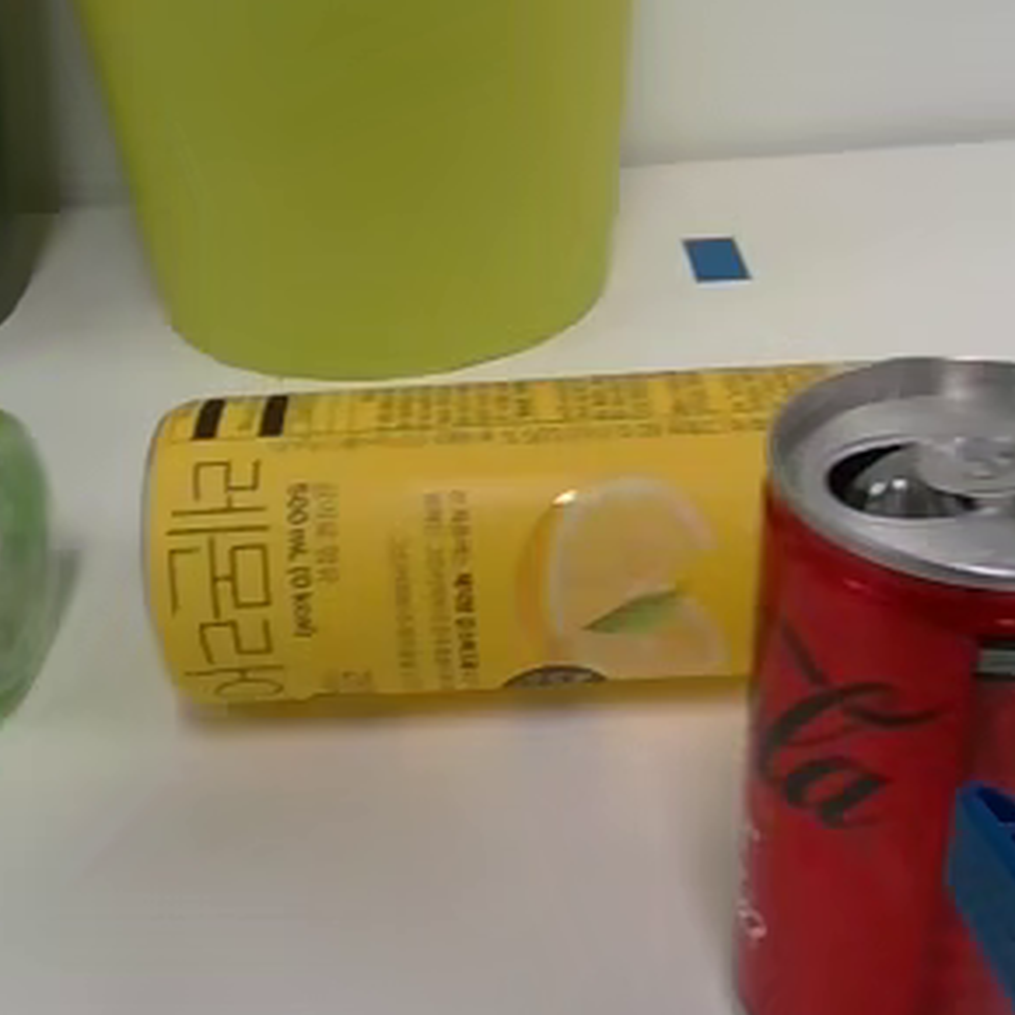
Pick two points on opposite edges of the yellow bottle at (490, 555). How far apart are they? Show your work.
Actual size: about 6.1 cm
Opposite edges: (481, 382), (498, 686)
Size in the image = sqrt((498 - 481)^2 + (686 - 382)^2) = 304 px
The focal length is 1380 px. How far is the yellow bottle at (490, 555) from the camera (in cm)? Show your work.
Depth = focal length * actual size / size in the image = 1380 * 6.1 / 304 = 27.7 cm
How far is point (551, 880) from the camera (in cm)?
25.1
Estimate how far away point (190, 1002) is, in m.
0.233
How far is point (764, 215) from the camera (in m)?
0.518
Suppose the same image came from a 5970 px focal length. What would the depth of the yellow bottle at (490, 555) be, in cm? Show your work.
Depth = focal length * actual size / size in the image = 5970 * 6.1 / 304 = 119.8 cm
